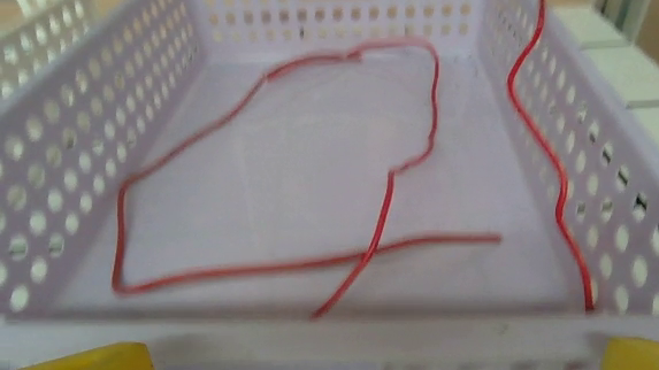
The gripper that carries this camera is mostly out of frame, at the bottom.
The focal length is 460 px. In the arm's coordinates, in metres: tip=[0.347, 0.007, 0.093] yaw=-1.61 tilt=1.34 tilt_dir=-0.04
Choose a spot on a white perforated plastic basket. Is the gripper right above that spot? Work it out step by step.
White perforated plastic basket: pixel (458, 333)
Going straight down, the gripper lands: below the image
Offset right in the image ≈ 0.019 m
Offset up in the image ≈ 0.011 m
Image right, in the arm's axes = (cos(yaw), sin(yaw)) = (cos(-1.61), sin(-1.61)) = (-0.039, -0.999)
Image up, in the arm's axes = (-sin(yaw), cos(yaw)) = (0.999, -0.039)
Move = offset right × image right + offset up × image up = 0.019 × (-0.039, -0.999) + 0.011 × (0.999, -0.039) = (0.010, -0.019) m
New position = tip + move = (0.347, 0.007) + (0.010, -0.019) = (0.357, -0.012) m
Distance to move = √(0.010² + (-0.019)²) = 0.021 m
Lined up (within 0.02 m)? 0.021 ≥ 0.02, so no
